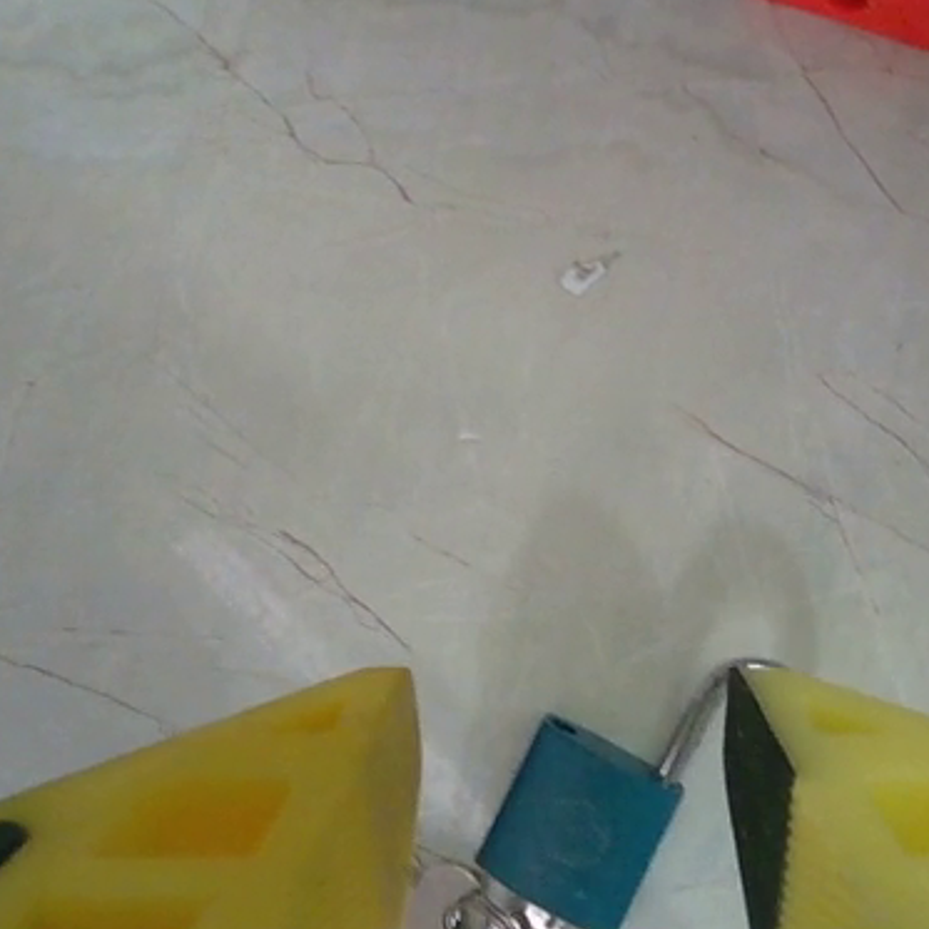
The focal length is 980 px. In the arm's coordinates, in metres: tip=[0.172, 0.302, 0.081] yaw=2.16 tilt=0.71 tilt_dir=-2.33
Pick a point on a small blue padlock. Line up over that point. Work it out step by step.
Small blue padlock: at (579, 828)
Going straight down, the gripper lands at: (653, 663)
Error right in the image: about -0.011 m
Error up in the image: about -0.024 m
Image right, in the arm's axes = (cos(yaw), sin(yaw)) = (cos(2.16), sin(2.16)) = (-0.556, 0.831)
Image up, in the arm's axes = (-sin(yaw), cos(yaw)) = (-0.831, -0.556)
Move = error right * image right + error up * image up = -0.011 * (-0.556, 0.831) + (-0.024) * (-0.831, -0.556) = (0.026, 0.004) m
Target = tip + move = (0.172, 0.302) + (0.026, 0.004) = (0.198, 0.306) m
Length of the move = sqrt(0.026^2 + 0.004^2) = 0.026 m
Lined up before moving (within 0.02 m)? 0.026 >= 0.02, so no
